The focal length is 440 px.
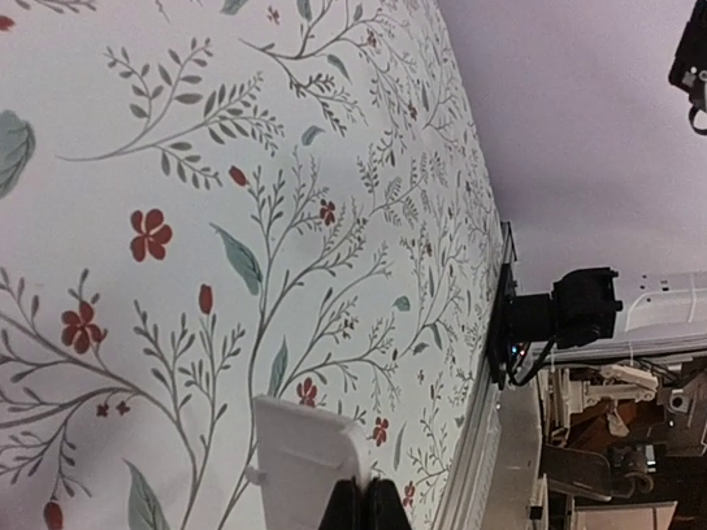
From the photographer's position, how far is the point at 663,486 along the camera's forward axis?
2.77m

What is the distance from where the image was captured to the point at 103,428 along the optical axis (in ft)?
0.33

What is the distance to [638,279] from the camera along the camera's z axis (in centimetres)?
45.3

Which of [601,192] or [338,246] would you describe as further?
[601,192]

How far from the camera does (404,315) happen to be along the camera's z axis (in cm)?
28.2

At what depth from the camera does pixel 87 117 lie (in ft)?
0.35

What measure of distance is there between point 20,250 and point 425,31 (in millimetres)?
458

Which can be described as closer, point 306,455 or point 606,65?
point 306,455

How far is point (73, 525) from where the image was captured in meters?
0.09

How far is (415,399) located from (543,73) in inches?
20.15

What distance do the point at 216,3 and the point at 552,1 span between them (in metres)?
0.54

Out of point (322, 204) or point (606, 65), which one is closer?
point (322, 204)

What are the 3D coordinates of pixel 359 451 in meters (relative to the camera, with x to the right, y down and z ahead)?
(0.001, 0.040, 0.089)

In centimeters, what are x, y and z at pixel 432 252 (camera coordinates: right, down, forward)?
(6.2, -1.0, 34.5)

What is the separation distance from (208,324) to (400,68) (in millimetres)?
287

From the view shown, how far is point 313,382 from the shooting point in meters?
0.19

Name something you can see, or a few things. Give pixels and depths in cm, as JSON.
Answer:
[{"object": "small white plastic cover", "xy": [302, 466], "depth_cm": 10.0}]

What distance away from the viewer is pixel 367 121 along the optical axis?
0.27 meters
